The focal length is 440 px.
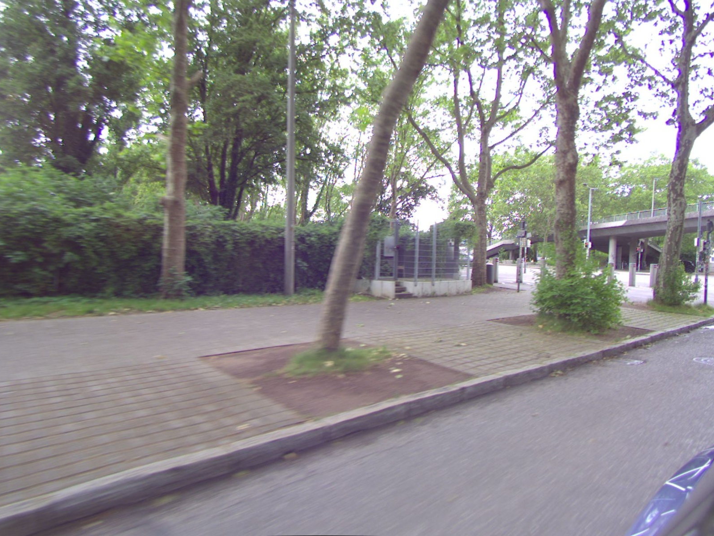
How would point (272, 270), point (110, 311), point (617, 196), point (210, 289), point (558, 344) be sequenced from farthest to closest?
point (617, 196) → point (272, 270) → point (210, 289) → point (110, 311) → point (558, 344)

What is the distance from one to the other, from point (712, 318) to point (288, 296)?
11900 millimetres

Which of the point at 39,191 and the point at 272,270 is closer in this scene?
the point at 39,191

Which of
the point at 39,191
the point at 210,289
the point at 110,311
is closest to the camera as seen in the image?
the point at 110,311

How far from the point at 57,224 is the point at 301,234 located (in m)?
7.14

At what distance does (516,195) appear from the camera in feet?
211

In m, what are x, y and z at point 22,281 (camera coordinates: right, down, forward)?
(-7.88, 0.31, 9.87)

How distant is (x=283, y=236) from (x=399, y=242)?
422cm

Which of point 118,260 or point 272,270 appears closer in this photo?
point 118,260

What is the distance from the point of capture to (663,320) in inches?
476

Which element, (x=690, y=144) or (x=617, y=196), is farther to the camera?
(x=617, y=196)

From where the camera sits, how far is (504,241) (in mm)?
69909

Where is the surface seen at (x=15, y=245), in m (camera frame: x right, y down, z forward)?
(-7.88, -0.50, 9.65)

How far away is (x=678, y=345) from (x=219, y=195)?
20.3 metres

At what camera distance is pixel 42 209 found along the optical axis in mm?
10073

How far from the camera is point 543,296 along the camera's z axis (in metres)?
11.0

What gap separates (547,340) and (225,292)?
9015 millimetres

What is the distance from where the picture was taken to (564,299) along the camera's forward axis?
10.4m

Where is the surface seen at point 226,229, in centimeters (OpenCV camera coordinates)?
(-392, -110, 1303)

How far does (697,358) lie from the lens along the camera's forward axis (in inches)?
313

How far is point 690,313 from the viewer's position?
13.7m

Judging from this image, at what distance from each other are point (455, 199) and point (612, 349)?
71.5 metres

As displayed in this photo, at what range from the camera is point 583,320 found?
10146 millimetres
